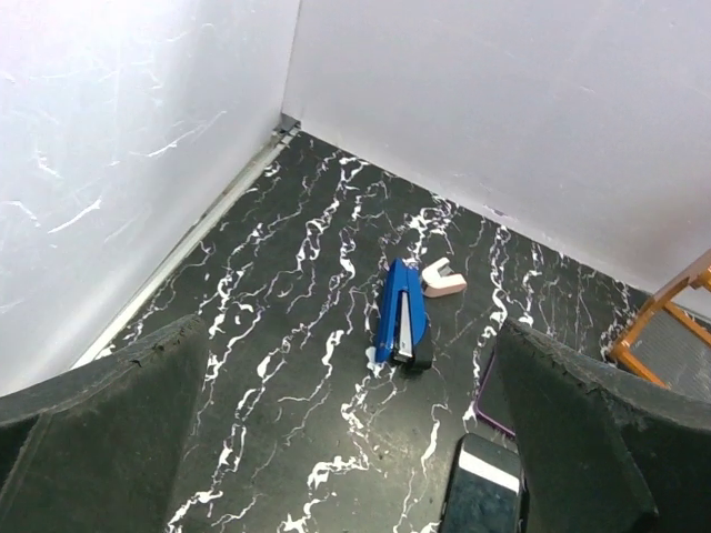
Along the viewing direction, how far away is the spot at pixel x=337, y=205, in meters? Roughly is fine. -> That's 0.71m.
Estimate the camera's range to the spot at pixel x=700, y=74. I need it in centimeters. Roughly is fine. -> Somewhere near 59cm.
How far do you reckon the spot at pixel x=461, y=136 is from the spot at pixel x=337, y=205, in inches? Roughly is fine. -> roughly 9in
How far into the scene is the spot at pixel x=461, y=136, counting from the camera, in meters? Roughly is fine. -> The depth is 0.74m.
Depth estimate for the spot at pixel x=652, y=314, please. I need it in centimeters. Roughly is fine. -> Depth: 68cm.
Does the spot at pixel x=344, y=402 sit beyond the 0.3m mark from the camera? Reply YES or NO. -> YES
